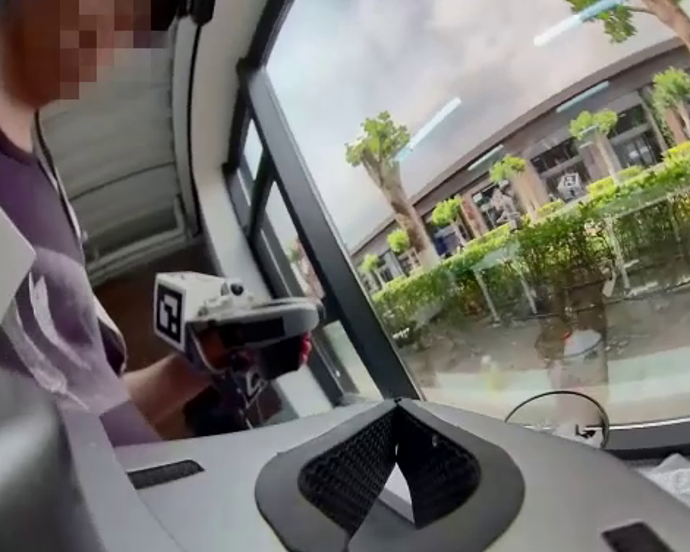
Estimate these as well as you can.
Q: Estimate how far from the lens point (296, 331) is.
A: Estimated at 8.0 inches.
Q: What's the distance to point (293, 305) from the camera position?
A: The depth is 8.0 inches.
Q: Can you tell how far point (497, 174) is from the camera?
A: Depth: 18.2 inches.
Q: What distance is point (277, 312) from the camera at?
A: Looks like 7.9 inches.
